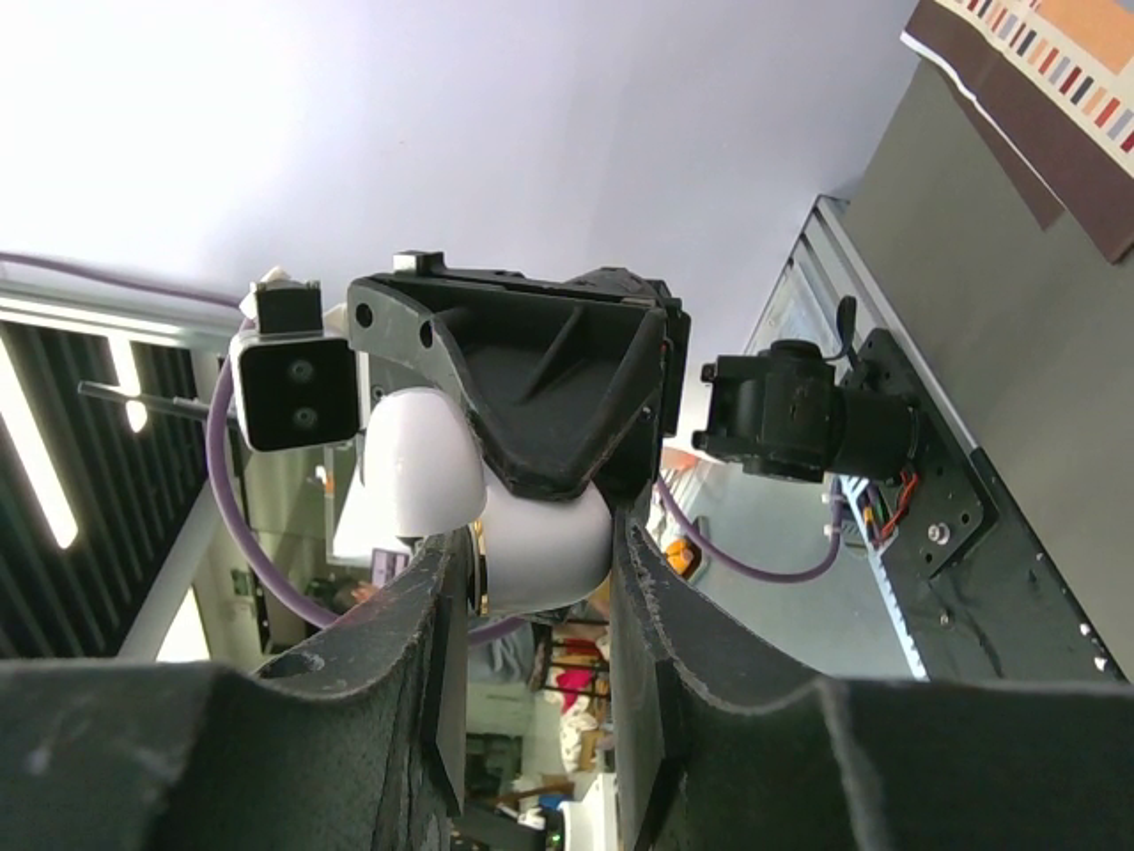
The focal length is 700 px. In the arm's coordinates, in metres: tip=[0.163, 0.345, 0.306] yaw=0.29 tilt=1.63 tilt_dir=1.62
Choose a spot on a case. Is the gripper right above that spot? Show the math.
Case: pixel (541, 534)
Where the gripper would land: right of the image
Error right in the image ≈ 0.011 m, ignoring height (the point only appears left of the landing spot because of the viewpoint)
Error up in the image ≈ -0.015 m
Image right, in the arm's axes = (cos(yaw), sin(yaw)) = (cos(0.29), sin(0.29)) = (0.958, 0.286)
Image up, in the arm's axes = (-sin(yaw), cos(yaw)) = (-0.286, 0.958)
Move = error right × image right + error up × image up = 0.011 × (0.958, 0.286) + (-0.015) × (-0.286, 0.958) = (0.015, -0.011) m
Target = tip + move = (0.163, 0.345) + (0.015, -0.011) = (0.178, 0.334) m
Distance to move = √(0.015² + (-0.011)²) = 0.019 m
Lined up (within 0.02 m)? 0.019 < 0.02, so yes
